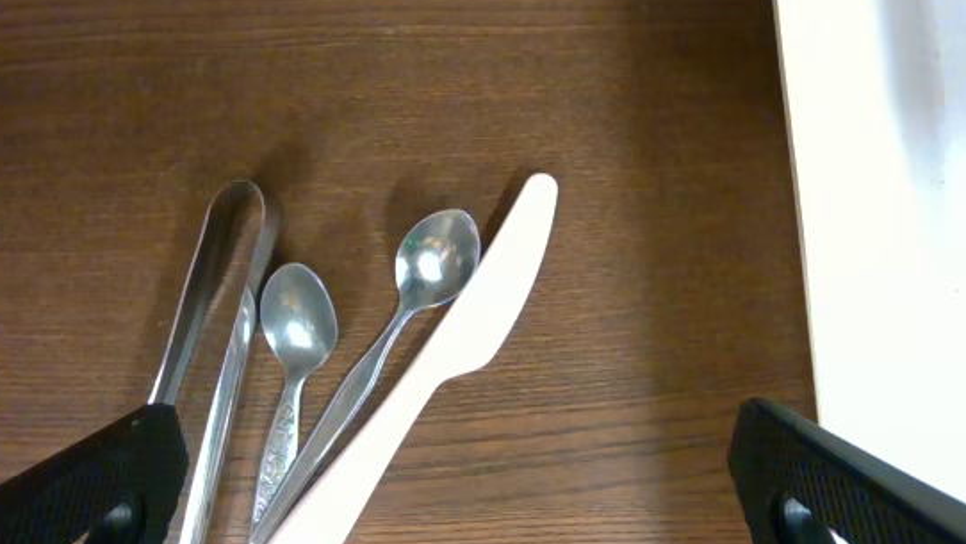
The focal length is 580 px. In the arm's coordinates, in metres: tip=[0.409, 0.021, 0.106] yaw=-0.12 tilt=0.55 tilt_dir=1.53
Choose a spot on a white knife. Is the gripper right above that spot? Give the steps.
White knife: at (466, 341)
Going straight down, the gripper lands at: (472, 352)
Offset right in the picture: about -0.002 m
Offset up in the picture: about 0.004 m
Picture right, in the arm's axes = (cos(yaw), sin(yaw)) = (cos(-0.12), sin(-0.12)) = (0.993, -0.120)
Picture up, in the arm's axes = (-sin(yaw), cos(yaw)) = (0.120, 0.993)
Move = offset right * picture right + offset up * picture up = -0.002 * (0.993, -0.120) + 0.004 * (0.120, 0.993) = (-0.002, 0.004) m
Goal = tip + move = (0.409, 0.021) + (-0.002, 0.004) = (0.407, 0.025) m
Distance to move = sqrt((-0.002)^2 + 0.004^2) = 0.004 m
Lined up (within 0.02 m)? 0.004 < 0.02, so yes
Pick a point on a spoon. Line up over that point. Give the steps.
Spoon: at (437, 254)
Going straight down, the gripper lands at: (472, 352)
Offset right in the picture: about -0.012 m
Offset up in the picture: about 0.034 m
Picture right, in the arm's axes = (cos(yaw), sin(yaw)) = (cos(-0.12), sin(-0.12)) = (0.993, -0.120)
Picture up, in the arm's axes = (-sin(yaw), cos(yaw)) = (0.120, 0.993)
Move = offset right * picture right + offset up * picture up = -0.012 * (0.993, -0.120) + 0.034 * (0.120, 0.993) = (-0.008, 0.035) m
Goal = tip + move = (0.409, 0.021) + (-0.008, 0.035) = (0.401, 0.056) m
Distance to move = sqrt((-0.008)^2 + 0.035^2) = 0.036 m
Lined up before moving (within 0.02 m)? 0.036 >= 0.02, so no
